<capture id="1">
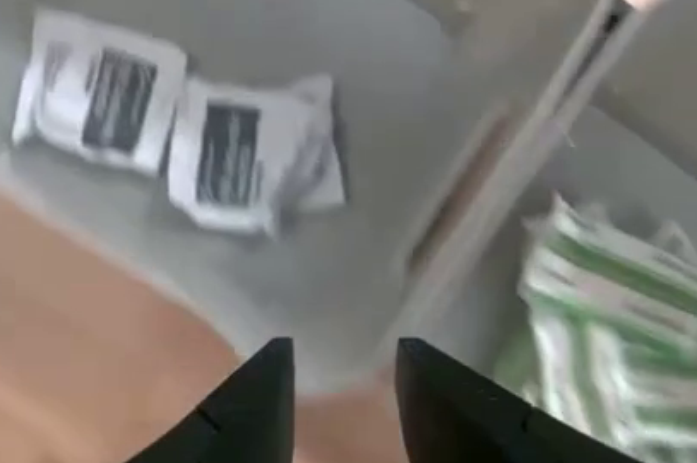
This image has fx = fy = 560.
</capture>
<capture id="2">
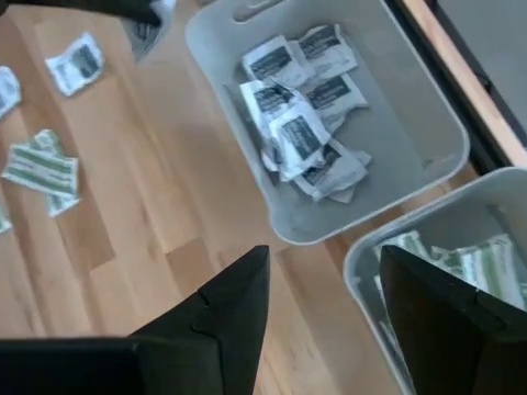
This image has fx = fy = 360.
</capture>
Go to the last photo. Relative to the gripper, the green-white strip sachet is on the left.
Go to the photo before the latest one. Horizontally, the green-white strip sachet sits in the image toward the right.
